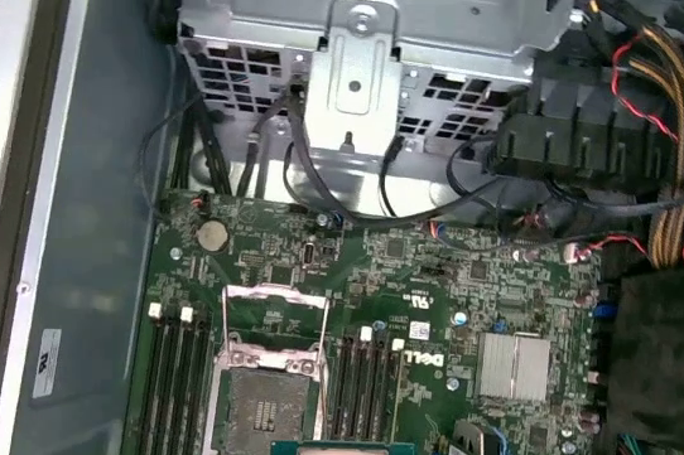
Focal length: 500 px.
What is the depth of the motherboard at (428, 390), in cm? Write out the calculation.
Real span ~ 30.4 cm
Opposite edges: (134, 367), (588, 404)
Apparent span = sqrt((588 - 134)**2 + (404 - 367)**2) = 456 px
Depth = focal length * real span / apparent span = 500 * 30.4 / 456 = 33.3 cm
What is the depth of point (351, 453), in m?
0.158
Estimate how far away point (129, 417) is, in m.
0.326
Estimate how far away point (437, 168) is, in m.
0.358
